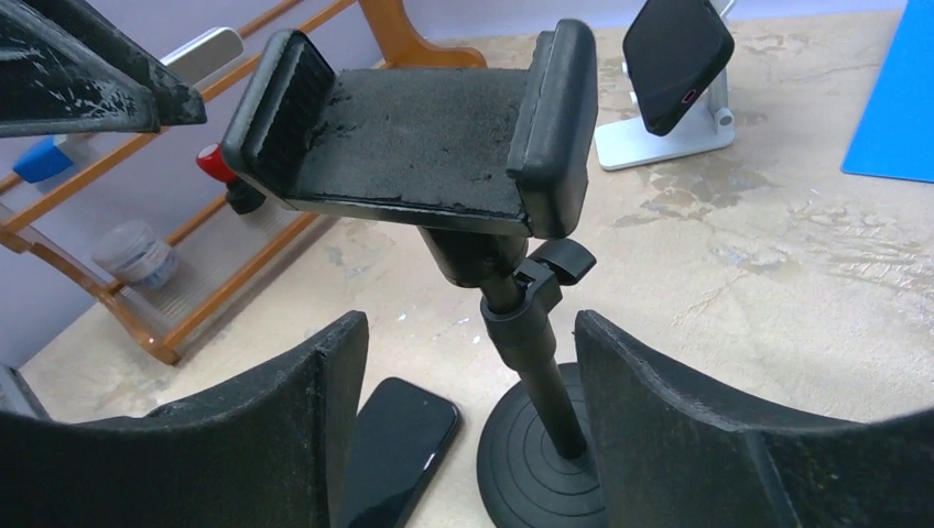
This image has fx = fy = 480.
1. If you covered the half of the photo that does show the black phone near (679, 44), which half would stay visible, right or left?
left
2. With the picture turned half a revolution, where would the gripper lie relative to the black phone, left or right?
right
